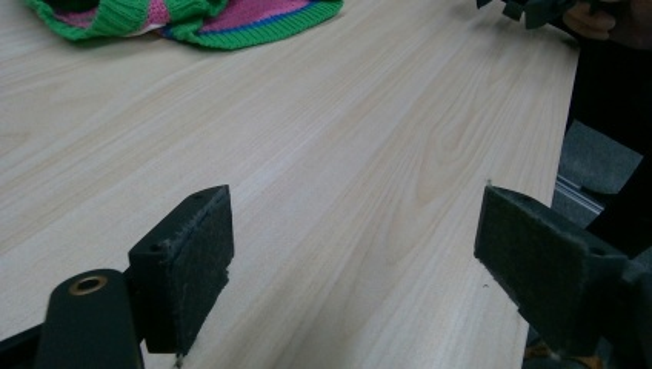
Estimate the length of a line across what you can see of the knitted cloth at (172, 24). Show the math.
Real span ≈ 16.8 cm
Opposite edges: (48, 24), (314, 24)
Apparent span = 314 - 48 = 266 px
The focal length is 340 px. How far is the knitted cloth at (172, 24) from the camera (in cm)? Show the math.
Distance from the camera = focal length · real span / apparent span = 340 · 16.8 / 266 = 21.5 cm
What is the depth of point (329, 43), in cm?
25.5
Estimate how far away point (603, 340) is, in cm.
6.4
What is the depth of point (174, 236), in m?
0.07
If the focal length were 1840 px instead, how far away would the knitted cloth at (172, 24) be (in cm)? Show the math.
Distance from the camera = focal length · real span / apparent span = 1840 · 16.8 / 266 = 116.2 cm
